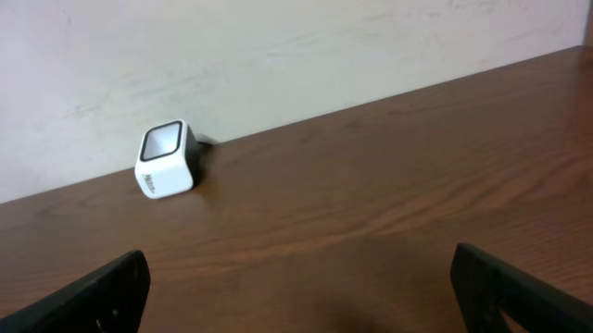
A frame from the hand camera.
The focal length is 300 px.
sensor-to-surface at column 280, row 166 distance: 48 cm
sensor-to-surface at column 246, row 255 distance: 34 cm
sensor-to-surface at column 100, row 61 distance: 54 cm
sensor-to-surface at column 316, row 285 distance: 28 cm
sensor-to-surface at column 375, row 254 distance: 29 cm
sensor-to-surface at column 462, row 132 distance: 42 cm
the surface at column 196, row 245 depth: 37 cm
